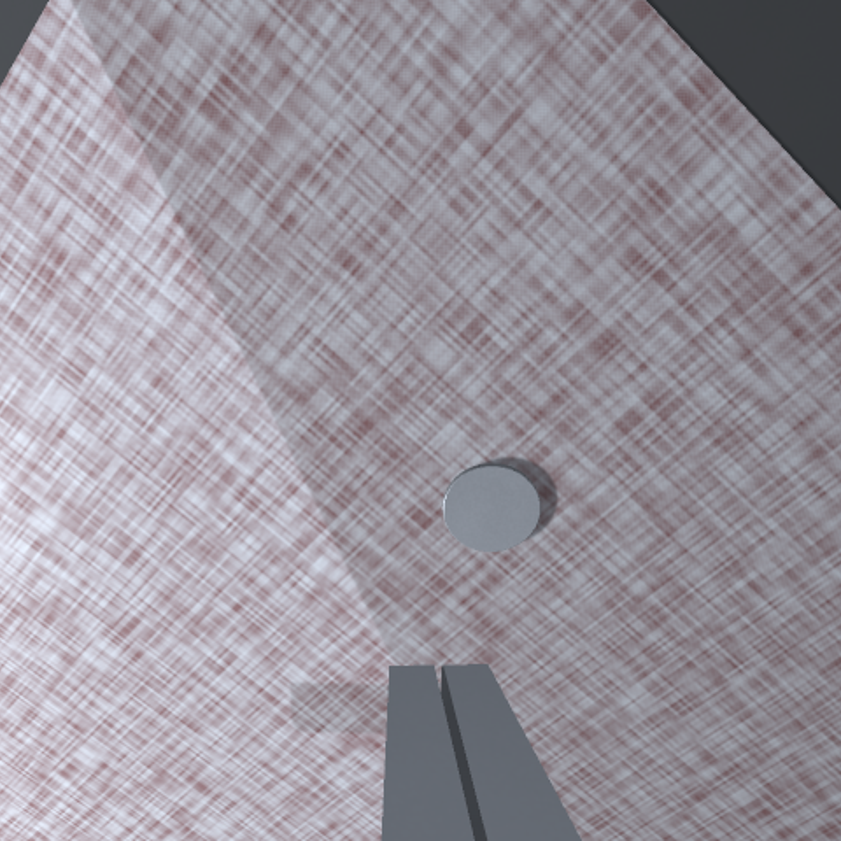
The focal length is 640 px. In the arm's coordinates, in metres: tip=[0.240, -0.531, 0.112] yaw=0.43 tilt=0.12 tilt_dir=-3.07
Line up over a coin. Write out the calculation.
Coin: at (491, 507)
Spot straight below the gripper: (426, 488)
Error right in the image: about 0.014 m
Error up in the image: about -0.002 m
Image right, in the arm's axes = (cos(yaw), sin(yaw)) = (cos(0.43), sin(0.43)) = (0.909, 0.417)
Image up, in the arm's axes = (-sin(yaw), cos(yaw)) = (-0.417, 0.909)
Move = error right * image right + error up * image up = 0.014 * (0.909, 0.417) + (-0.002) * (-0.417, 0.909) = (0.014, 0.004) m
Goal = tip + move = (0.240, -0.531) + (0.014, 0.004) = (0.254, -0.527) m
Length of the move = sqrt(0.014^2 + 0.004^2) = 0.015 m
Already lined up (within 0.02 m)? 0.015 < 0.02, so yes
